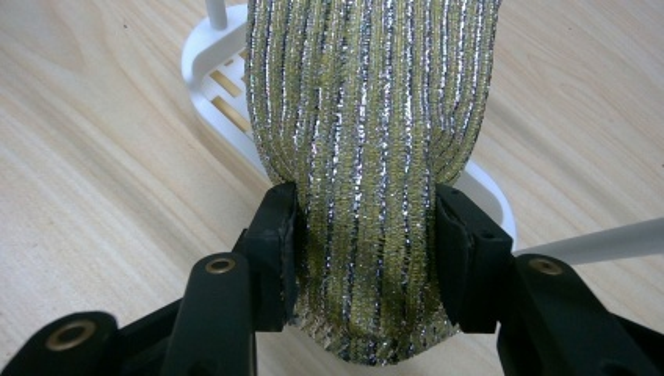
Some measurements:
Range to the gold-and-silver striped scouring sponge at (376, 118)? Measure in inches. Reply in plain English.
The distance between the lens and the gold-and-silver striped scouring sponge at (376, 118) is 3.3 inches.
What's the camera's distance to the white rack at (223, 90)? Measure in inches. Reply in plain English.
The depth at the white rack at (223, 90) is 6.2 inches.
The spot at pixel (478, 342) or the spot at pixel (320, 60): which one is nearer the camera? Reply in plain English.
Between the spot at pixel (478, 342) and the spot at pixel (320, 60), the lens is nearest to the spot at pixel (320, 60).
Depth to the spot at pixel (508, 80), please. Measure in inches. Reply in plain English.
Measured from the camera, the spot at pixel (508, 80) is 7.9 inches away.
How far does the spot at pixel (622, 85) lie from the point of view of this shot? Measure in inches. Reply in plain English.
The range from the camera to the spot at pixel (622, 85) is 8.4 inches.
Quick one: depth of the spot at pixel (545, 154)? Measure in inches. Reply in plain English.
From the look of it, the spot at pixel (545, 154) is 7.4 inches from the camera.
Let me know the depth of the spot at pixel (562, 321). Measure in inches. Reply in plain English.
The camera sees the spot at pixel (562, 321) at a depth of 2.1 inches.
